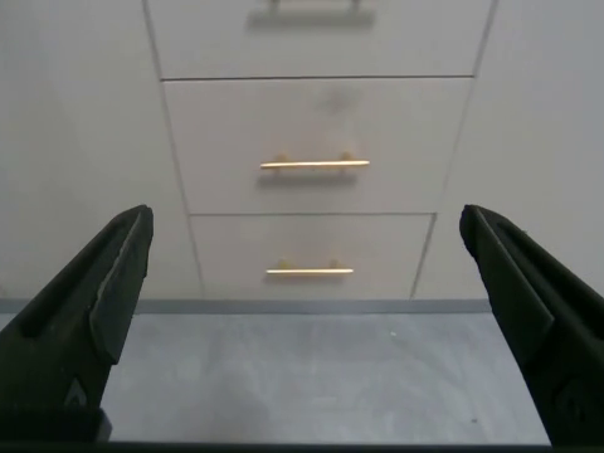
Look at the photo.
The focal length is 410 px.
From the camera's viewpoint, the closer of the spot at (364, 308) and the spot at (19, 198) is the spot at (19, 198).
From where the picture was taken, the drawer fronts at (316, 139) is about 577 millimeters away.
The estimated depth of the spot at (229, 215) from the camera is 667 millimeters.
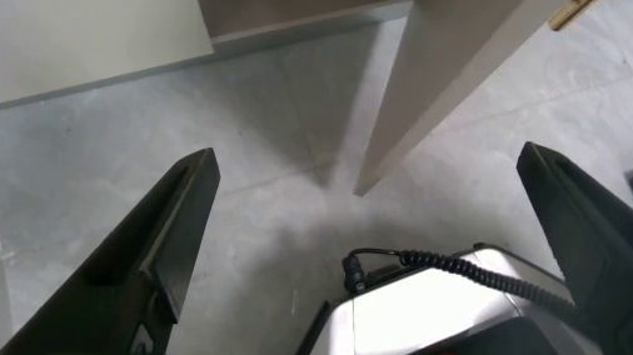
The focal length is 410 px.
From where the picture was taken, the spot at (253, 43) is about 730 millimeters away.
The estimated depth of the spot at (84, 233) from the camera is 693 millimeters.
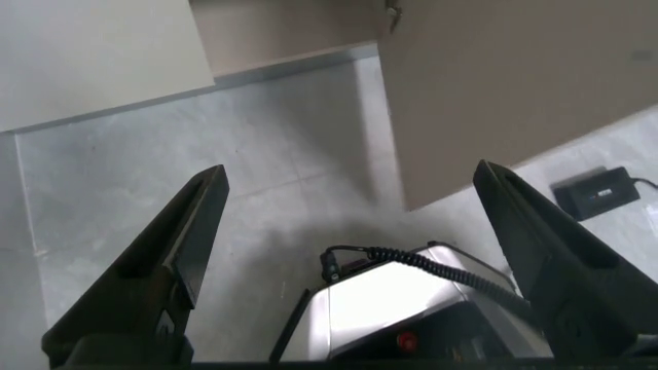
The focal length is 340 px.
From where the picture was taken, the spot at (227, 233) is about 708 millimeters away.
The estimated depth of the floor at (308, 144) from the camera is 769 millimeters.
